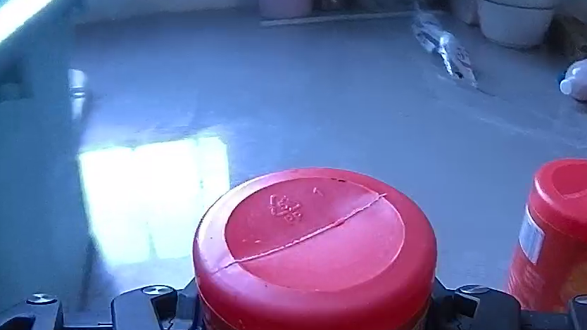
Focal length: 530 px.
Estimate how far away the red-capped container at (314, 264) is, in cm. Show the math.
Real size ~ 4.4 cm
Edges: (198, 289), (431, 289)
Size in the image = 431 - 198 = 233 px
Distance from the camera = focal length * real size / size in the image = 530 * 4.4 / 233 = 10.0 cm
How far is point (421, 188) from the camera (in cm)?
37.5
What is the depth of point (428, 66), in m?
0.592
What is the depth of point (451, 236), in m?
0.326
